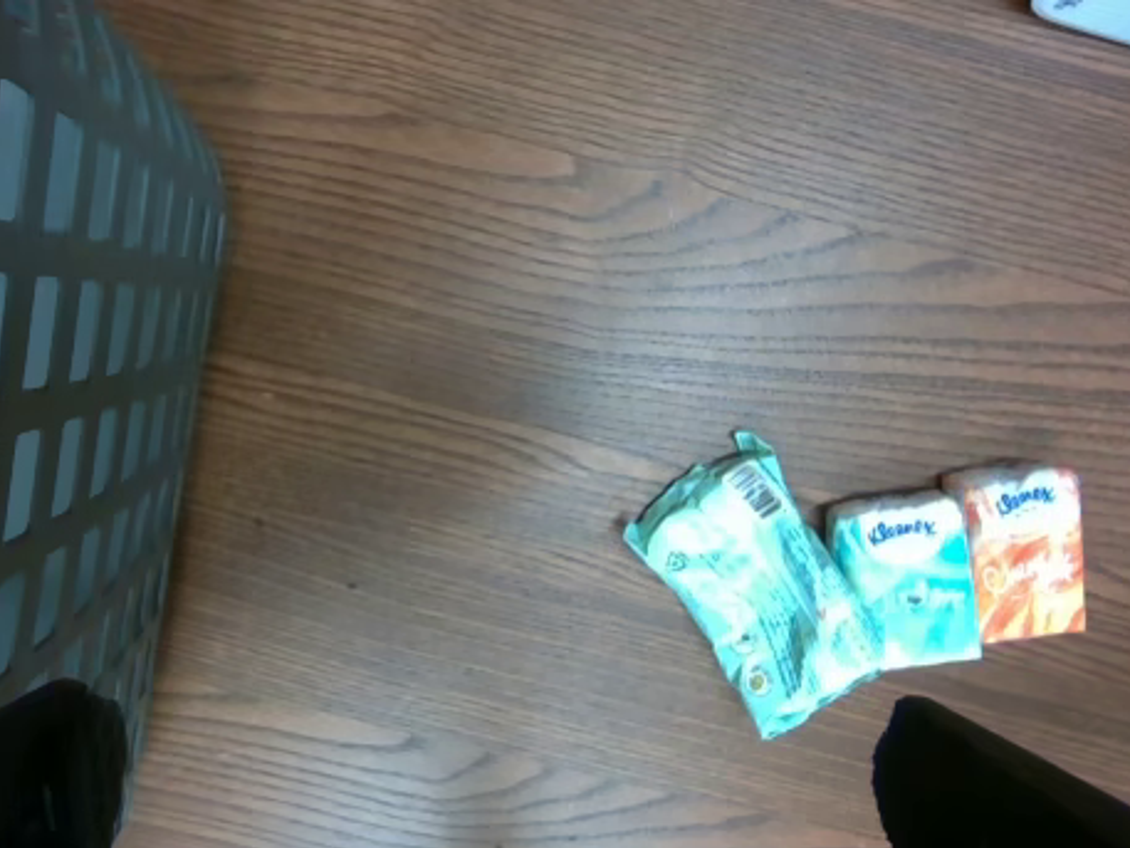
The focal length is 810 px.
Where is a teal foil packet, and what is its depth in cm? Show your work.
Location: (723, 540)
Endpoints: (686, 476), (838, 695)
Span in pixels = sqrt((838 - 686)**2 + (695 - 476)**2) = 267 px
Physical span ~ 11.6 cm
Distance = focal length * physical span / span in pixels = 810 * 11.6 / 267 = 35.2 cm
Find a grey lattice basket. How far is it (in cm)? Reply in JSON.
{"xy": [35, 263], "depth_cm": 17.2}
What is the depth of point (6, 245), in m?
0.159
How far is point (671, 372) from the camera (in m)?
0.371
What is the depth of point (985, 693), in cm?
39.1
